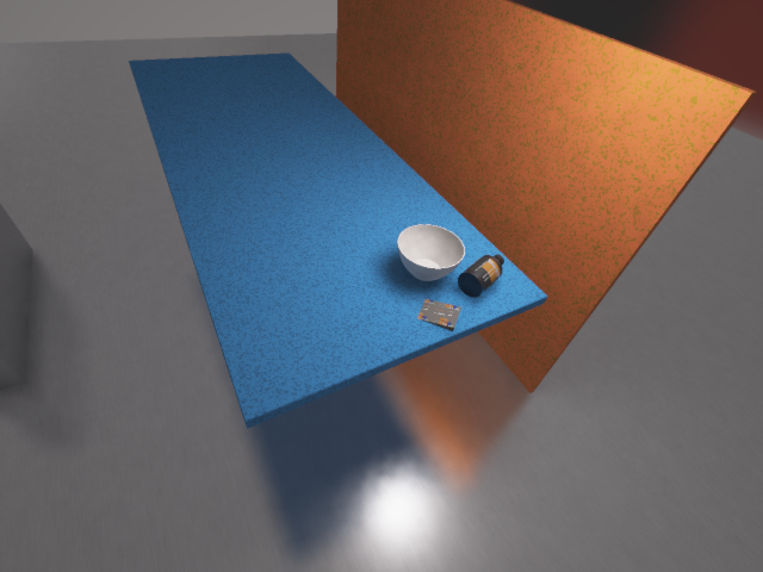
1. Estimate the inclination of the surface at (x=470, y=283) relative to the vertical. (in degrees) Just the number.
1
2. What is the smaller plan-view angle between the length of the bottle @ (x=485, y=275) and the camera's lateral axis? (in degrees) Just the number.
47
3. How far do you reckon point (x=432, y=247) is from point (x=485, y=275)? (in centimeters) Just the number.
16.5
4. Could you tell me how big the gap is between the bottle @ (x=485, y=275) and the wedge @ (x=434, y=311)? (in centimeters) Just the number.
5.3
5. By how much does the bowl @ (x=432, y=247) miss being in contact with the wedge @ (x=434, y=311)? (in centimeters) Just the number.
4.5
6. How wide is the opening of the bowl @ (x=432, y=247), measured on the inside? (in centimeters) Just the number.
15.5
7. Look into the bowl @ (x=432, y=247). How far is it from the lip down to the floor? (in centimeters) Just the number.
7.8
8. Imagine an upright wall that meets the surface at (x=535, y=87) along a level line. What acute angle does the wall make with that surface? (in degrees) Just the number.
0
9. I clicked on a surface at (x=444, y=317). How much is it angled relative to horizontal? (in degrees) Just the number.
10
